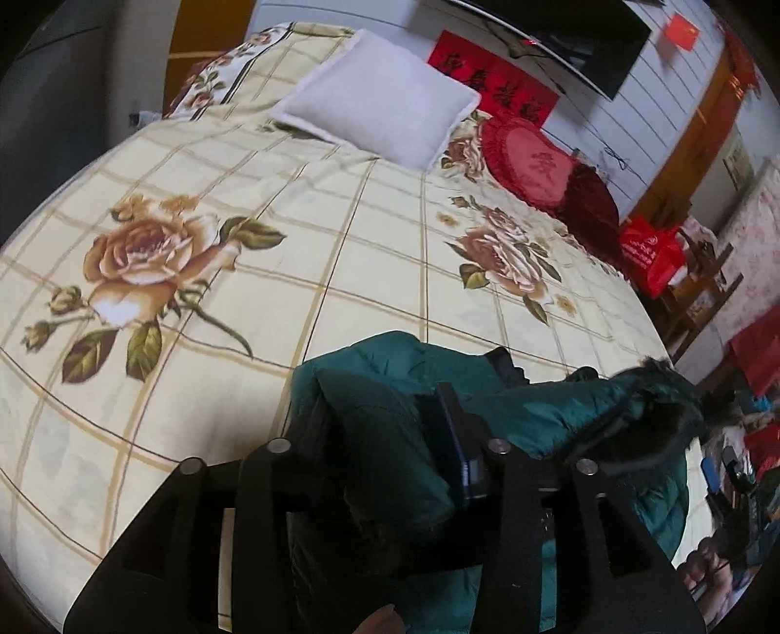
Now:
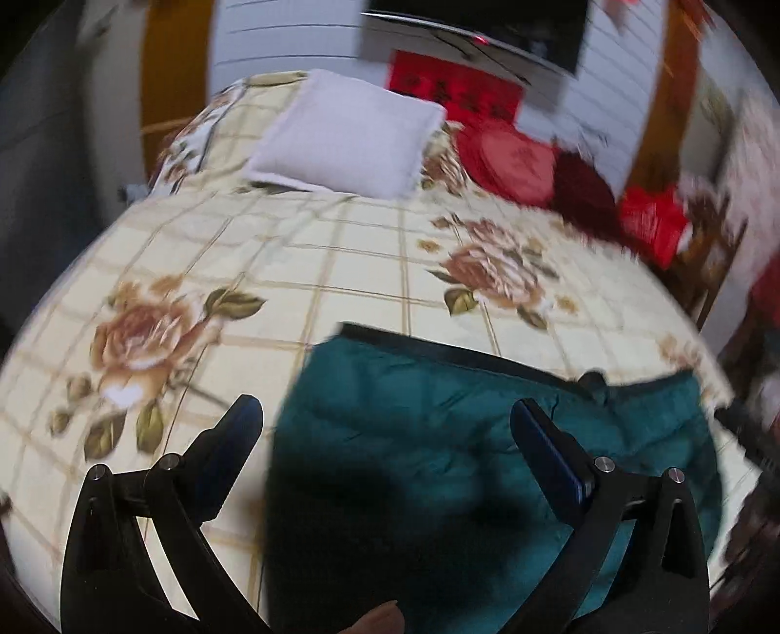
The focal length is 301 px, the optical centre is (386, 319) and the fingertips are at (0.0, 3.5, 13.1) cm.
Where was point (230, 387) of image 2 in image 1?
[241, 316]
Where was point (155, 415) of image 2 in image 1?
[152, 336]
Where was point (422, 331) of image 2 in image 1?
[438, 297]
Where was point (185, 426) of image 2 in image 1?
[186, 351]
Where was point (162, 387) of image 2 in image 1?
[164, 307]
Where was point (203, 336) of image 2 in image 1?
[216, 260]
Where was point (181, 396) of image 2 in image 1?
[185, 319]
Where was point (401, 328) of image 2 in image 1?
[419, 290]
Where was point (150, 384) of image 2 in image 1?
[150, 303]
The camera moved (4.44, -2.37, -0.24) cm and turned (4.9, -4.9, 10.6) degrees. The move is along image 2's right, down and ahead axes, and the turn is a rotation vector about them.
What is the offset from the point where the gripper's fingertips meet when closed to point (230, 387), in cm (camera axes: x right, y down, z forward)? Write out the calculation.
Match in image 1: (241, 316)
Lens distortion: too large to triangulate
Depth ≈ 24.5 cm
Right of the camera ≈ -14.4 cm
Down from the camera ≈ 6.3 cm
Offset = (right, down, depth) − fingertips = (-14.4, 6.3, 24.5) − (0.0, 3.5, 13.1) = (-14.4, 2.8, 11.4) cm
Between the fingers? no
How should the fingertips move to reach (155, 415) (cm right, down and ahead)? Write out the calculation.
Match in image 1: (152, 336)
Lens distortion: too large to triangulate
Depth ≈ 20.3 cm
Right of the camera ≈ -21.0 cm
Down from the camera ≈ 8.8 cm
Offset = (right, down, depth) − fingertips = (-21.0, 8.8, 20.3) − (0.0, 3.5, 13.1) = (-21.0, 5.3, 7.2) cm
Between the fingers? no
